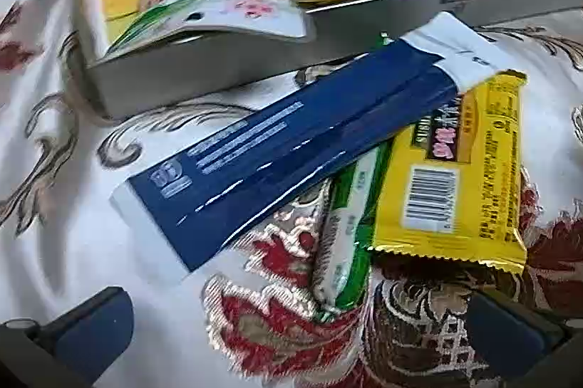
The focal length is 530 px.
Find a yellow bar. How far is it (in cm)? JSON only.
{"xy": [460, 184], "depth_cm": 17.6}
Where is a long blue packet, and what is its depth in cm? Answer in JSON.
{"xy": [296, 141], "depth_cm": 18.6}
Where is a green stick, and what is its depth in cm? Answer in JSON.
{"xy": [346, 233], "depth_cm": 17.5}
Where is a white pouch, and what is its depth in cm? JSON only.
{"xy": [218, 6], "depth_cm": 20.4}
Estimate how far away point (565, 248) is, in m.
0.19
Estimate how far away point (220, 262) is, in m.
0.17
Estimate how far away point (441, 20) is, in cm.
23.6
